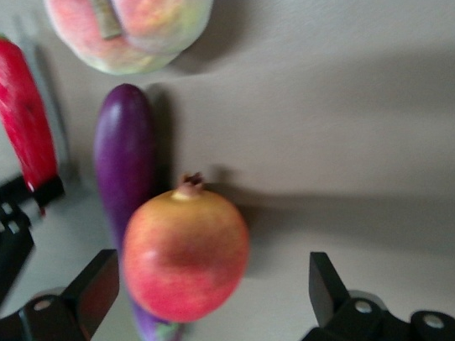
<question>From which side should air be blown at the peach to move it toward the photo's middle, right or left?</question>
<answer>left</answer>
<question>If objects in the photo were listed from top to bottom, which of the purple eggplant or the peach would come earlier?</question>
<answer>the peach</answer>
